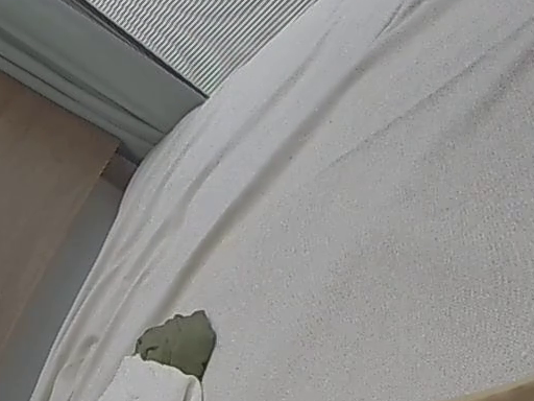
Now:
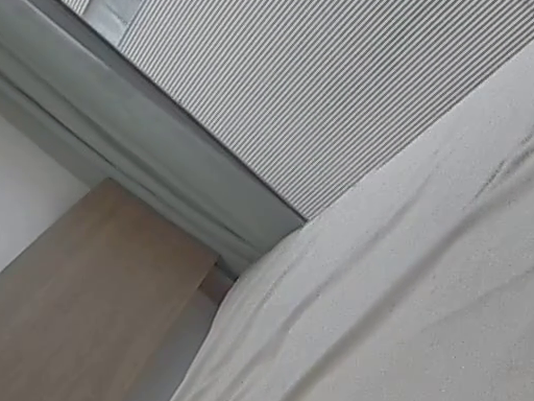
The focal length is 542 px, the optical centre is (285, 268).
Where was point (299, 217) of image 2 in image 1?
[201, 94]
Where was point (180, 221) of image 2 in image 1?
[80, 112]
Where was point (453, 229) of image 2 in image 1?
[351, 77]
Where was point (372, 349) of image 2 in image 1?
[274, 201]
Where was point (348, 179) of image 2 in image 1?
[249, 50]
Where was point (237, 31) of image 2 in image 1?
out of view
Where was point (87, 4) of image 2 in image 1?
out of view
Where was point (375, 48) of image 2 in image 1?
out of view
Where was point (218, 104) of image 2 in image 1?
out of view
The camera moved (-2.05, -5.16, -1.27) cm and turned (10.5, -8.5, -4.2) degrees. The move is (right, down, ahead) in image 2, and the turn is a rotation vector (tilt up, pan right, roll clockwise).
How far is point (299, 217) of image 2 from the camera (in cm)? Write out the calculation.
Same point in image 1: (201, 94)
Lens distortion: small
Corrected for the turn = (201, 94) rotated by (-10.5, 8.5, 4.2) degrees = (293, 197)
Parallax in y = 197 − 217 = -20 px
Pixels from centre = 197 − 268 = -71 px
Depth = (focal length × move down − pixels from centre × move ahead) / parallax = (542 × (-5.16) − (-71) × (-1.27)) / (-20) = (-2796.72 − 90.17) / (-20) = -2886.89 / (-20) = 144.3 cm
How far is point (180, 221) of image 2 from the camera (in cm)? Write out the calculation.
Same point in image 1: (80, 112)
Lens distortion: too large to triangulate
Depth ≈ 144.8 cm
